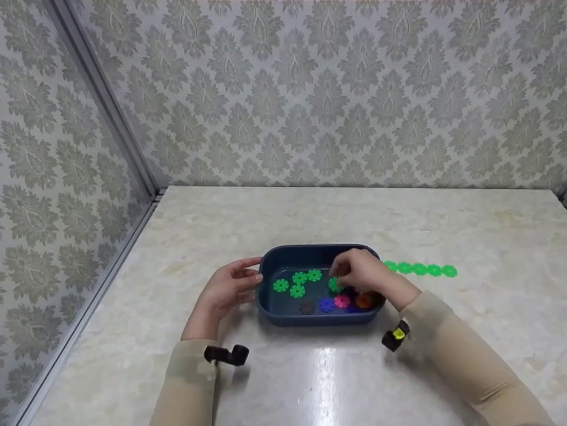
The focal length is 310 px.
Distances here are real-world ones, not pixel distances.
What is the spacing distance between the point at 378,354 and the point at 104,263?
0.664m

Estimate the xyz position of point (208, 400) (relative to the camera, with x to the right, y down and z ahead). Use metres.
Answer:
(-0.108, 0.270, 0.470)

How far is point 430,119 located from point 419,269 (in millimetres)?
359

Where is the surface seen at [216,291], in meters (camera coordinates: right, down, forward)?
(-0.110, 0.131, 0.544)

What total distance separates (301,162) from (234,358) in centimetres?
51.8

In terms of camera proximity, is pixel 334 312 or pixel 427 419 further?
pixel 334 312

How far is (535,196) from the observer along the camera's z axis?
2.584ft

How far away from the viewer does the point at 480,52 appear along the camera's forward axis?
0.593 meters

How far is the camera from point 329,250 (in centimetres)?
69.6

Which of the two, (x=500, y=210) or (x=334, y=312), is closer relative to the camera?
(x=334, y=312)

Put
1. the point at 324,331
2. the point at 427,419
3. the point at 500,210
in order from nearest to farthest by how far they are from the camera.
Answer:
the point at 427,419 < the point at 324,331 < the point at 500,210

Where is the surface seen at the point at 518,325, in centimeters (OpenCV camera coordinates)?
(45.1, 21.7, 54.6)

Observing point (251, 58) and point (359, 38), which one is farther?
point (251, 58)

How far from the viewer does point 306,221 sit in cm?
79.6

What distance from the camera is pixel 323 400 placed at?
505 millimetres

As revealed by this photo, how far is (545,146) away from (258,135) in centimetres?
73.8

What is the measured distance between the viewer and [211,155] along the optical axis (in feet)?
2.874

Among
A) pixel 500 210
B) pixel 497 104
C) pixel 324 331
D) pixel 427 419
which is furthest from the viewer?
pixel 500 210

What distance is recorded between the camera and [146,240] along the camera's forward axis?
80.6cm

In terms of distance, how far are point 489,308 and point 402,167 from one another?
1.334 feet

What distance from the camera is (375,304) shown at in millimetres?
610

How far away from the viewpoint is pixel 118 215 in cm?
85.3

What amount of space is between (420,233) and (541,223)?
0.324 meters
